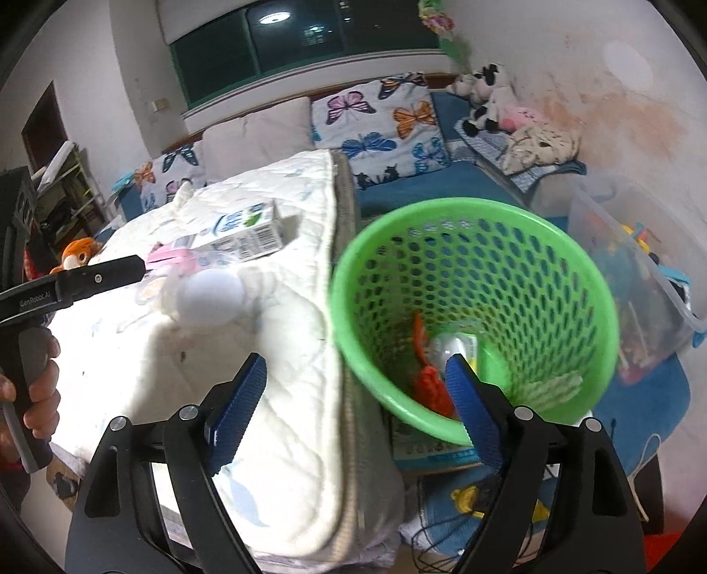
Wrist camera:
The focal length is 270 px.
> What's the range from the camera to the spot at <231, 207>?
About 44.7cm
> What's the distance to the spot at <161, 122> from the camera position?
About 130.6cm
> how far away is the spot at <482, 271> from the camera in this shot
About 34.4cm
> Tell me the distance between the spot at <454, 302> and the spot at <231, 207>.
About 41.7cm
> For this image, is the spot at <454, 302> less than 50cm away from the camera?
Yes
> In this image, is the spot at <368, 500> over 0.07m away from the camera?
Yes
